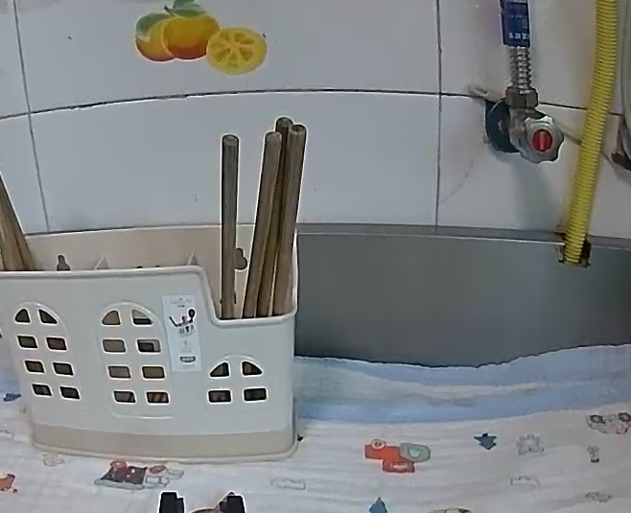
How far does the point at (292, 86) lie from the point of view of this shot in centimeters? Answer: 44.6
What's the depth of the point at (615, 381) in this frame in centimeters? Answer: 46.7
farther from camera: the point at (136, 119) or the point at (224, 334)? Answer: point at (136, 119)
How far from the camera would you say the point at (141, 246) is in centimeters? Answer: 38.1
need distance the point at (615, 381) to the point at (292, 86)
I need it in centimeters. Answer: 36.3
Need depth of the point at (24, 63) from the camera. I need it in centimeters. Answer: 42.9
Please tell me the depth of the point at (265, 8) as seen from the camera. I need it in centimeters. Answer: 42.4
